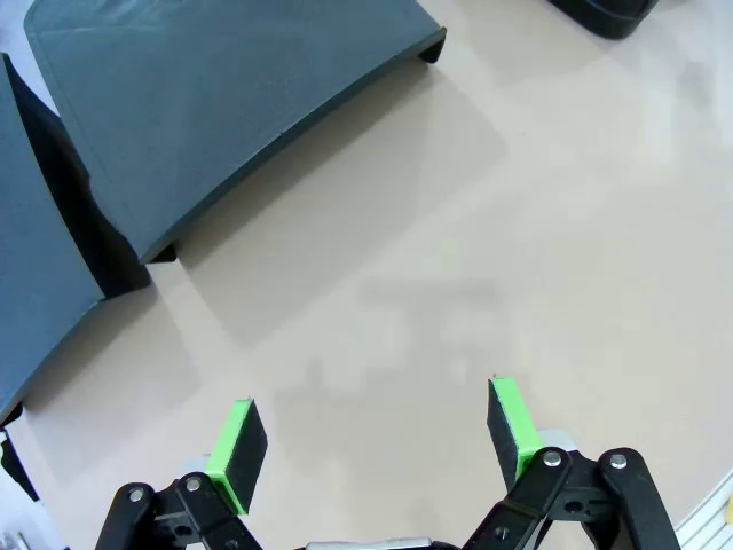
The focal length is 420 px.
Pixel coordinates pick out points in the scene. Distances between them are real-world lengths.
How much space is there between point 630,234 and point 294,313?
8.71 inches

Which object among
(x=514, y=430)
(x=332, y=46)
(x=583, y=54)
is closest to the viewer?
(x=514, y=430)

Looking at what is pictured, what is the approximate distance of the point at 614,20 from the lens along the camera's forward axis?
0.703 feet

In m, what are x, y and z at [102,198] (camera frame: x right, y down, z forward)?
(-0.156, -0.049, 0.205)

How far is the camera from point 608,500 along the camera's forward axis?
0.08 metres

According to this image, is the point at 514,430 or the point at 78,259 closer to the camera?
the point at 514,430

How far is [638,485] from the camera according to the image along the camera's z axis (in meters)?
0.08

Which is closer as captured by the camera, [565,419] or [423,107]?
[565,419]

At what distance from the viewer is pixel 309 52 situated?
19.6 cm

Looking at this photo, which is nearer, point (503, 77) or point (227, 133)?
point (227, 133)

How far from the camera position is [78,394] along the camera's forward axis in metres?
0.28

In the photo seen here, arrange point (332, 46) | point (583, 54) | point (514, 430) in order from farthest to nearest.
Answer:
1. point (583, 54)
2. point (332, 46)
3. point (514, 430)

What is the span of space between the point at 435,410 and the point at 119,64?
0.950ft

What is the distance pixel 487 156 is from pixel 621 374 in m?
0.16

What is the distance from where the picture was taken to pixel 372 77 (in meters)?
0.20

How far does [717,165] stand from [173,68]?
0.37m

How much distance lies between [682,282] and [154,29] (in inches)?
14.68

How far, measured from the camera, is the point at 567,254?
9.23 inches

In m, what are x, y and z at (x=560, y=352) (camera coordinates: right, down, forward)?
(0.115, 0.042, 0.229)

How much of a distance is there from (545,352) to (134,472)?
30.9 cm

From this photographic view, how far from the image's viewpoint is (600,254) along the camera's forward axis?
0.23 metres

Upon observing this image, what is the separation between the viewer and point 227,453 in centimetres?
11.4

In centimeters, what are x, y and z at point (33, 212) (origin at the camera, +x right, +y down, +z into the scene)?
(-21.7, -4.5, 20.4)
